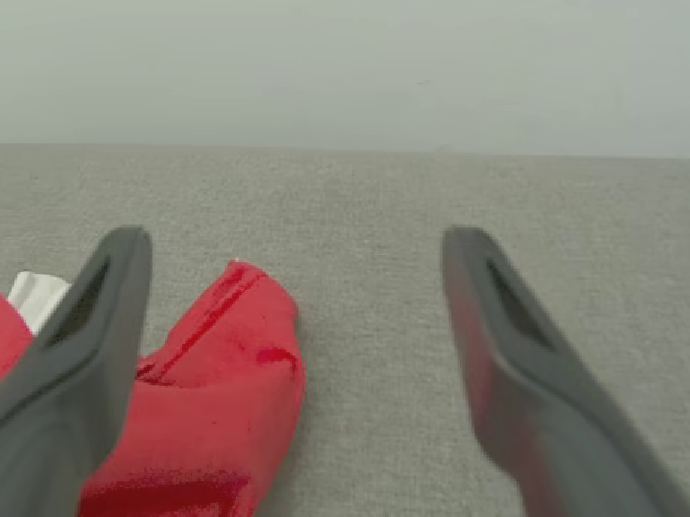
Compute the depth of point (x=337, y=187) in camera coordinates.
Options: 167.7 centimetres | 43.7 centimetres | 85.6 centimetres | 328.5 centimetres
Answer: 43.7 centimetres
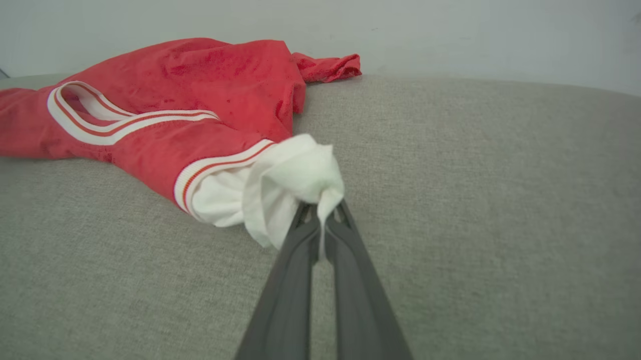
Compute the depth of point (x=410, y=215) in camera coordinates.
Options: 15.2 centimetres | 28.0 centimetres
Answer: 15.2 centimetres
